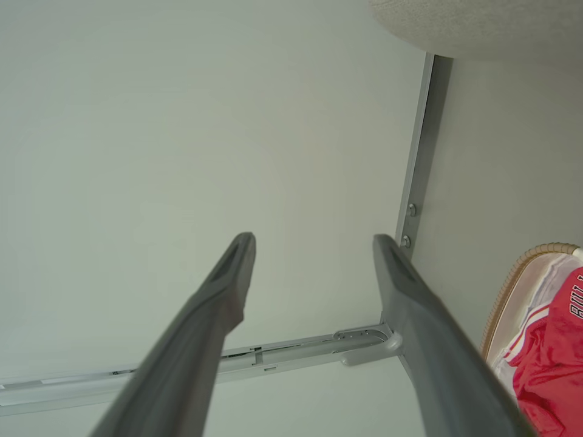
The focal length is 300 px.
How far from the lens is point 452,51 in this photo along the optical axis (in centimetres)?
29.0

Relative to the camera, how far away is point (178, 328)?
74 mm

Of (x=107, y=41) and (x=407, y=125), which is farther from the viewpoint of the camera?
(x=407, y=125)

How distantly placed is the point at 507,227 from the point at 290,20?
56.0 cm

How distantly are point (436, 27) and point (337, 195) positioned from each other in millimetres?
497

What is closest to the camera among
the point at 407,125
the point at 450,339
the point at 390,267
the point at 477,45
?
the point at 450,339

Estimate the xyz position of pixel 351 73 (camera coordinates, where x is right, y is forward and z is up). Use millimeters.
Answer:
(125, 603, 299)

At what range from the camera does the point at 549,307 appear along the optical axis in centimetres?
33.4

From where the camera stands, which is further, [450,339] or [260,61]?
[260,61]

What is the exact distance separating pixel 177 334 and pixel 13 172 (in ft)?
2.401

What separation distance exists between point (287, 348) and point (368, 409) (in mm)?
285

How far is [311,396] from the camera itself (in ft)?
2.434

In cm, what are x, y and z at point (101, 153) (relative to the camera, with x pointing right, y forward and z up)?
(-38.0, 60.0, 13.1)

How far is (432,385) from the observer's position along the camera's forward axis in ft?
0.208

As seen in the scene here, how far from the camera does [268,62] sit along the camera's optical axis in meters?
0.575

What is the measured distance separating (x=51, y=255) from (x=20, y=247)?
0.061 m

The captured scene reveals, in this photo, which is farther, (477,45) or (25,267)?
(25,267)

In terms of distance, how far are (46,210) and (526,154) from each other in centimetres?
92.9

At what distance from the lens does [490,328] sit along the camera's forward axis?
0.406 meters

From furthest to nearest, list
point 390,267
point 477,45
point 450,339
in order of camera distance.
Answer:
point 477,45, point 390,267, point 450,339

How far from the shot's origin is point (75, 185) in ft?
2.017

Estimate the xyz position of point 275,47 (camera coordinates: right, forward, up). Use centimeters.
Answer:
(-3.0, 56.4, 32.8)

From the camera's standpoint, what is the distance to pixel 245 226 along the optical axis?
727 mm
